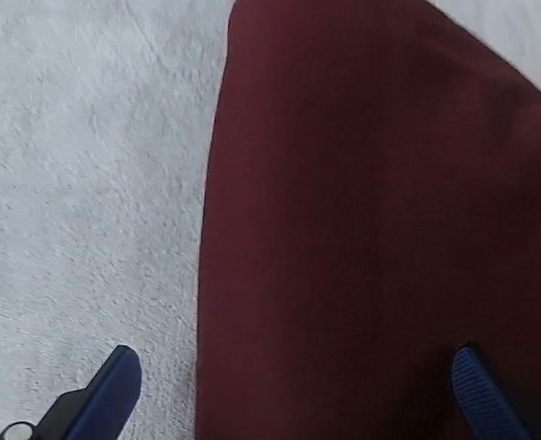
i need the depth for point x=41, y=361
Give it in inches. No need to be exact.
Its depth is about 6 inches.

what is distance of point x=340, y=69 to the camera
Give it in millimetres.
I'd estimate 162 millimetres.

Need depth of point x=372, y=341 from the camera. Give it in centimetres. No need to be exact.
Depth: 14 centimetres.

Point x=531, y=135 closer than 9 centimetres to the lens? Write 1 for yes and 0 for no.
0

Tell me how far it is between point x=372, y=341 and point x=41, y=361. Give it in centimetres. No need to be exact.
approx 14 centimetres

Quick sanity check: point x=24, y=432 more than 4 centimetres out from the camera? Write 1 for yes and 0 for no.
1

